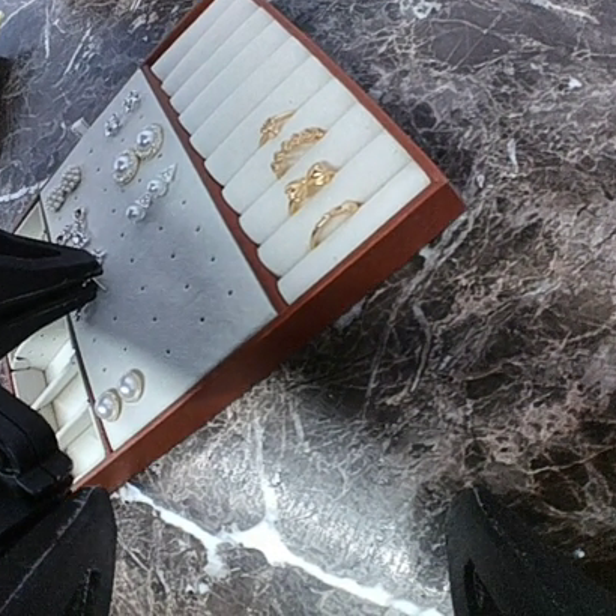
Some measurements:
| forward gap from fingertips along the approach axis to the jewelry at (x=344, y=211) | 3.0 inches. |
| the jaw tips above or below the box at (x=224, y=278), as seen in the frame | Below. |
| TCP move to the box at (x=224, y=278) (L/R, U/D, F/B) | 0.7 inches left / 0.4 inches up / 3.3 inches forward. |
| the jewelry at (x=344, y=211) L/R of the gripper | Right. |
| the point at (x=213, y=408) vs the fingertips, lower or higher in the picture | Higher. |
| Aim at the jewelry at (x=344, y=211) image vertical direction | Up. |
